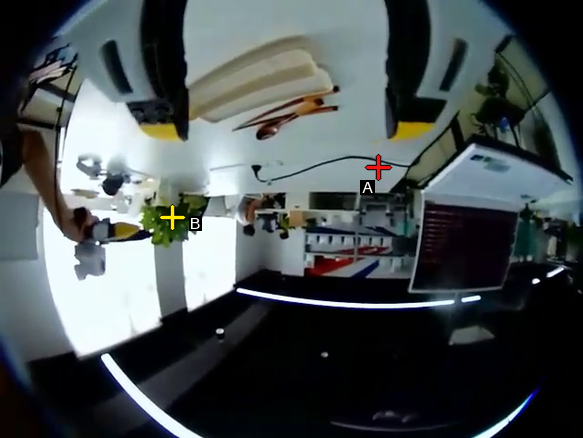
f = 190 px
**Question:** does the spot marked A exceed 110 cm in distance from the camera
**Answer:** No

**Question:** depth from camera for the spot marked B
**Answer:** 92.8 cm

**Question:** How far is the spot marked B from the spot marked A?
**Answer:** 102.2 cm

